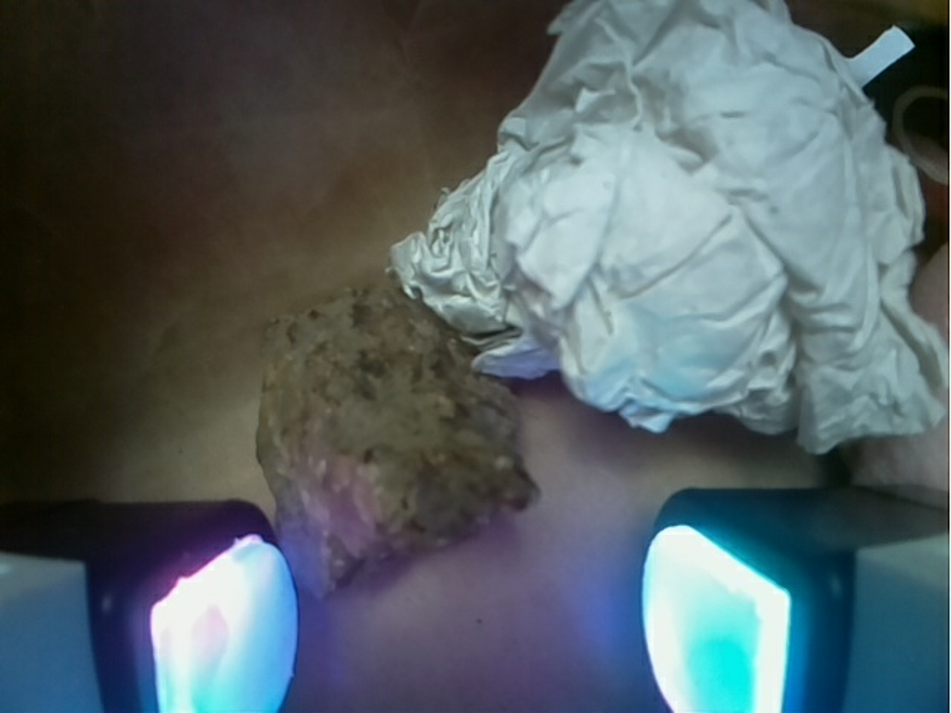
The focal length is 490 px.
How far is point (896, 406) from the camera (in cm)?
4.7
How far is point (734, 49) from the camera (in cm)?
4.1
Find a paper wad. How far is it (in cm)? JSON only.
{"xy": [700, 238], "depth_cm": 4.0}
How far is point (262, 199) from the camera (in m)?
0.071
